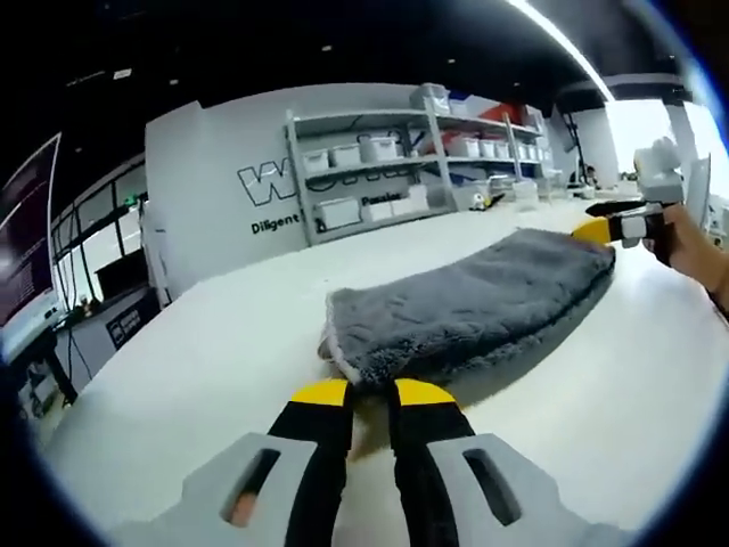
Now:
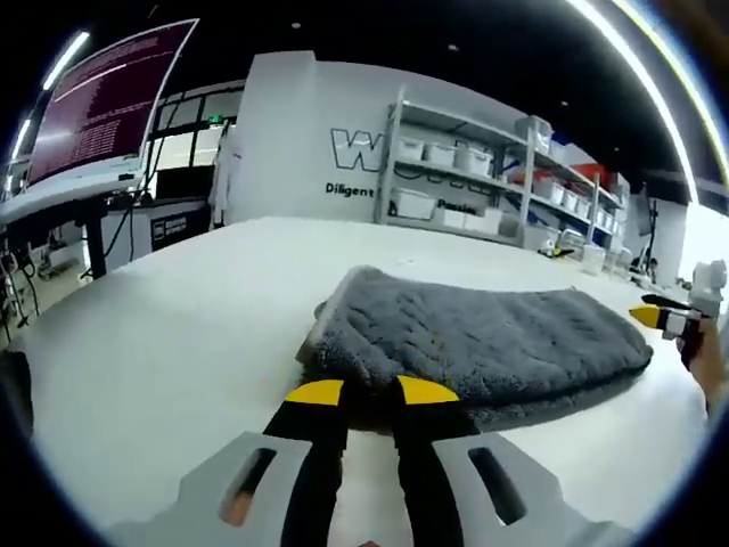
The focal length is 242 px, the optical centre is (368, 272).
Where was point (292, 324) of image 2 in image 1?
[213, 396]
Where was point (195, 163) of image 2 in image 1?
[127, 251]
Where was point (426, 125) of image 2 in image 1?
[323, 133]
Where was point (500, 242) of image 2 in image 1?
[433, 215]
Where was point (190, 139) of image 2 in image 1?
[114, 229]
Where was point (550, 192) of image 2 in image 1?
[465, 148]
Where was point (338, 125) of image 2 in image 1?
[243, 165]
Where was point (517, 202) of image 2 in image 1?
[436, 170]
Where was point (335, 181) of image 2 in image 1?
[258, 220]
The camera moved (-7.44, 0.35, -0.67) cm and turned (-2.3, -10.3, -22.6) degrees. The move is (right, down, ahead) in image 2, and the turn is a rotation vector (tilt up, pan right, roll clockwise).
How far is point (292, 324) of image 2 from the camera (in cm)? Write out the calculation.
Same point in image 1: (213, 396)
Lens distortion: too large to triangulate
Depth by eye ≈ 20.1 cm
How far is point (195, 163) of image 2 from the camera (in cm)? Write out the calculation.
Same point in image 1: (127, 251)
Lens distortion: too large to triangulate
Depth by eye ≈ 261.9 cm
